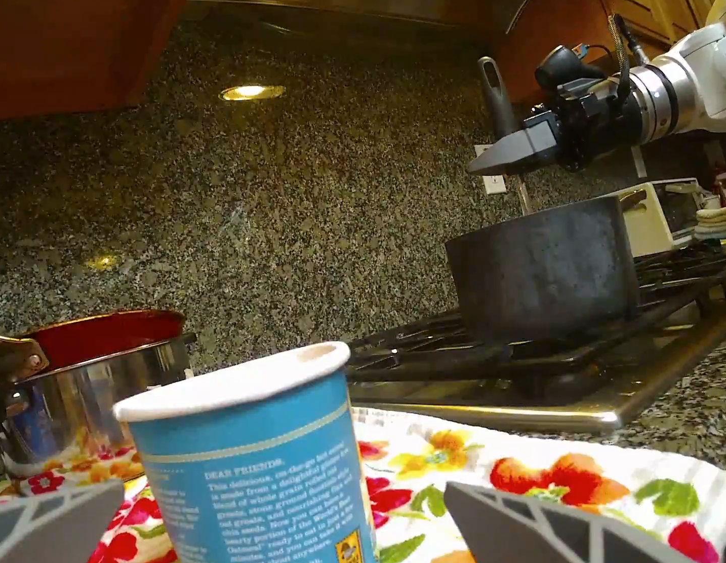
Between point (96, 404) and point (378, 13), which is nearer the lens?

point (96, 404)

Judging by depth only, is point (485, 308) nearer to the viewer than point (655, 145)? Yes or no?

yes

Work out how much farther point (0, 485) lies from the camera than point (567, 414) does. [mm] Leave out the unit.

166

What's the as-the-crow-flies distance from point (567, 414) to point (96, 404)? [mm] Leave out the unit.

327

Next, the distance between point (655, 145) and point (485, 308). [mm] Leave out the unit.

1665

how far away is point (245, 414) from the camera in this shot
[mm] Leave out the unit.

133

